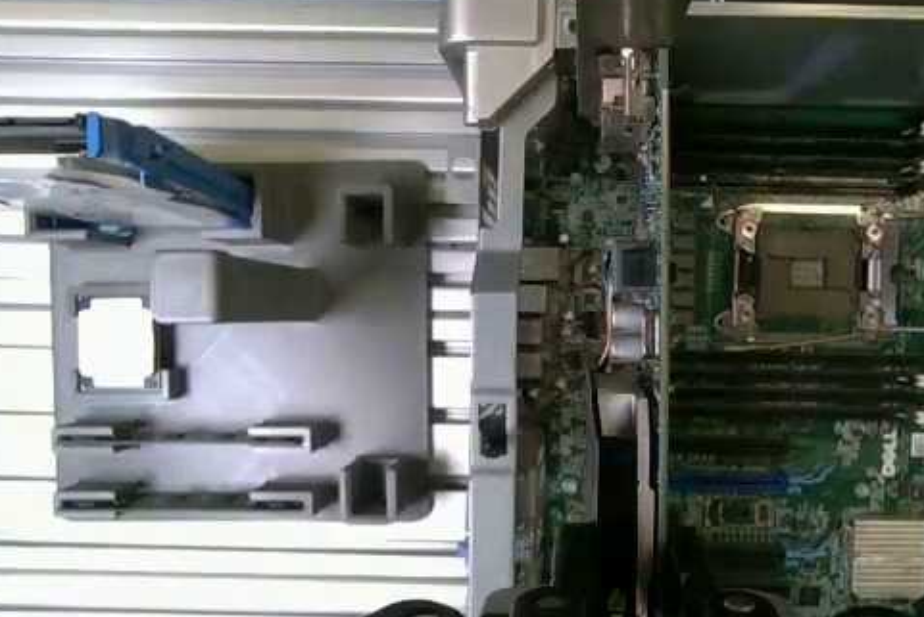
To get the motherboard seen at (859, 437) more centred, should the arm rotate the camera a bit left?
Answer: no
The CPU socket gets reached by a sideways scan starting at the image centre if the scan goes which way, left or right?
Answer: right
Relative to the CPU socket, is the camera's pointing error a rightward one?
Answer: no
